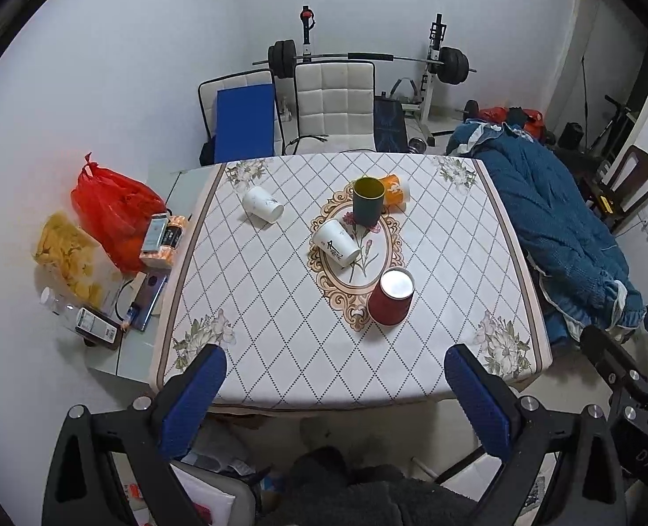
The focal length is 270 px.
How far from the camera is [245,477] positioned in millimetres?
760

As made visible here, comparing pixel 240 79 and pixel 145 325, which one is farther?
pixel 240 79

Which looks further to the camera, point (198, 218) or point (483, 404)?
point (198, 218)

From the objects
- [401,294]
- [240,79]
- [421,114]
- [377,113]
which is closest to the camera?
[401,294]

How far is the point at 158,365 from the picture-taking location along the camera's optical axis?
48.0 centimetres

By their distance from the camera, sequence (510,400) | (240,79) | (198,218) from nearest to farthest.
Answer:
1. (510,400)
2. (198,218)
3. (240,79)

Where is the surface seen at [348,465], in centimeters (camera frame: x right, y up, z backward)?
(9.6, -84.3, -89.4)

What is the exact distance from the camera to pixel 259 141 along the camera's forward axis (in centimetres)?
114.8

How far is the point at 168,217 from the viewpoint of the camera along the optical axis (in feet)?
1.986

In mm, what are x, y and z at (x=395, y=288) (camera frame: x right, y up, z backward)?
(117, -42, -435)

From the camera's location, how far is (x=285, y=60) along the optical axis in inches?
59.15

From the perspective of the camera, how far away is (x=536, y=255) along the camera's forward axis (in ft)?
3.333

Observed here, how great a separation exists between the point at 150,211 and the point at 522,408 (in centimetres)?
79.7

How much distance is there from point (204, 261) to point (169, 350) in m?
0.227

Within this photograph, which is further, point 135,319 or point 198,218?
point 198,218

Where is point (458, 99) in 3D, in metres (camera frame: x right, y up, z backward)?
(1.281, 1.594, -2.030)

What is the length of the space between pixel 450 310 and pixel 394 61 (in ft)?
7.240

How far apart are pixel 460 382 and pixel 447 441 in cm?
121.1

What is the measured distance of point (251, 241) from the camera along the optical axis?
631mm

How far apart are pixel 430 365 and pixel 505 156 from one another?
5.154ft

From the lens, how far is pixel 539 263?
1.011 metres

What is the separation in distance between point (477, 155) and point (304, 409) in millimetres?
1751

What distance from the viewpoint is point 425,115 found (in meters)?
1.998
